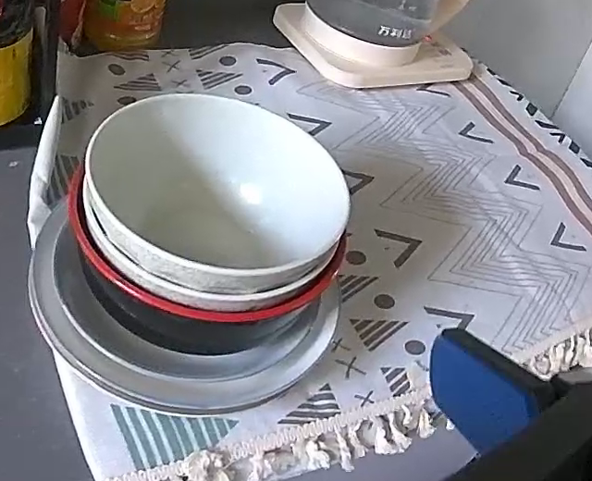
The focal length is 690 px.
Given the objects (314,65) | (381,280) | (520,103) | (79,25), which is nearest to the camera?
(381,280)

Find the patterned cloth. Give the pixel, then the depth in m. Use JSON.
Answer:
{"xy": [486, 191], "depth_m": 0.693}

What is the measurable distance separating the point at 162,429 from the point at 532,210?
455 millimetres

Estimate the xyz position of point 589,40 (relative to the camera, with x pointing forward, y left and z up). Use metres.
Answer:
(1.339, -0.640, 0.407)

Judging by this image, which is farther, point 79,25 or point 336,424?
point 79,25

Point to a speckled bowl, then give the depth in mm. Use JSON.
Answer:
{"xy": [217, 284], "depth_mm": 357}

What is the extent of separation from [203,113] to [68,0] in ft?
0.942

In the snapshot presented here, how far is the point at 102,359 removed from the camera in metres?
0.388

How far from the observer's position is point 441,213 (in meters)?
0.648

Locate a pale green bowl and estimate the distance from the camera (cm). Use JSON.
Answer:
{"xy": [217, 182], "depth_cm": 46.8}

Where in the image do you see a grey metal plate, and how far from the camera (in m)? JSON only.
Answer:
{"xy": [106, 349], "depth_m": 0.392}

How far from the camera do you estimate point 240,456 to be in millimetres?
424

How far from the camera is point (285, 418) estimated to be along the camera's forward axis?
0.450 m

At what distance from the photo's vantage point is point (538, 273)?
0.629m

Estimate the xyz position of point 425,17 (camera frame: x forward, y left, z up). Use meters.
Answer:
(0.746, -0.152, 0.249)

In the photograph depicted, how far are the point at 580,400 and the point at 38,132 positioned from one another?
0.545 m

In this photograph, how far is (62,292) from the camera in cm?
40.8

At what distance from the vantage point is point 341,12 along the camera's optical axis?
729mm

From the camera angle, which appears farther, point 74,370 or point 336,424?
point 336,424

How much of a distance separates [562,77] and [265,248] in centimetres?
116.6

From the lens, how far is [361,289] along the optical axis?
0.555 meters
